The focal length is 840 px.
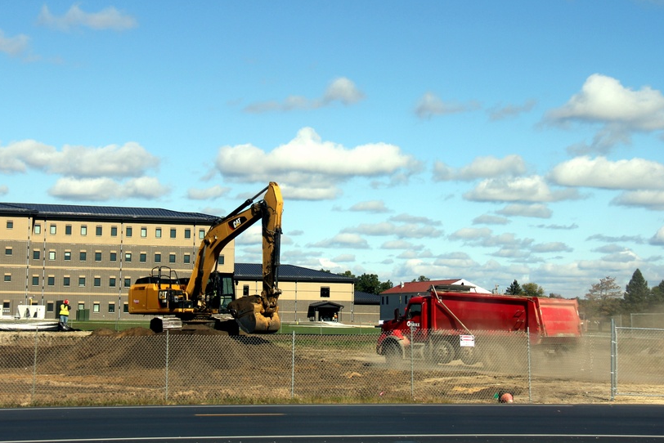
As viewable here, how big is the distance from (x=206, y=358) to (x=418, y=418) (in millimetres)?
14626

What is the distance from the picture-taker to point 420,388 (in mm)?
27189

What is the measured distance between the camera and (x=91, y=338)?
1493 inches

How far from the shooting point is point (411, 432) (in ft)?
58.7

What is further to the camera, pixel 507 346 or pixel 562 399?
pixel 507 346

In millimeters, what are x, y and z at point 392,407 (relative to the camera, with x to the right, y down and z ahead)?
(1630, 5052, 22825)

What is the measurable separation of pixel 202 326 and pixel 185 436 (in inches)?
828

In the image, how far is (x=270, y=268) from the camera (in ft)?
113

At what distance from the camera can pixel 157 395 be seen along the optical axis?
80.2 feet

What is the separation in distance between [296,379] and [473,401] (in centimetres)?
715

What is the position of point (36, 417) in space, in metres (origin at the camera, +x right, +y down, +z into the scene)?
(-6.96, 4.61, 19.70)

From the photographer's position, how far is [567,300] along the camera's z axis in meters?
36.5

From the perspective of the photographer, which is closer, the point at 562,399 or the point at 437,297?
the point at 562,399

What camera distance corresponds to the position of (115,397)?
23.9 metres

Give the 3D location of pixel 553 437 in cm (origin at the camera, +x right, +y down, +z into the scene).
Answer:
(462, 452, 1761)

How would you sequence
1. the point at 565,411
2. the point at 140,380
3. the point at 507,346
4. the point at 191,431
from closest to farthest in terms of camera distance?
the point at 191,431 < the point at 565,411 < the point at 140,380 < the point at 507,346

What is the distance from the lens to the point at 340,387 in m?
26.8

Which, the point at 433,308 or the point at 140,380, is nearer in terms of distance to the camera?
the point at 140,380

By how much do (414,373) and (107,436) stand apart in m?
16.0

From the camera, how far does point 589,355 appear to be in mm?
34978

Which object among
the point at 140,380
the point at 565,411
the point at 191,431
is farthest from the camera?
the point at 140,380

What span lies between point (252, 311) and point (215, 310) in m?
4.92

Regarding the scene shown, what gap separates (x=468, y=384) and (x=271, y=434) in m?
12.7
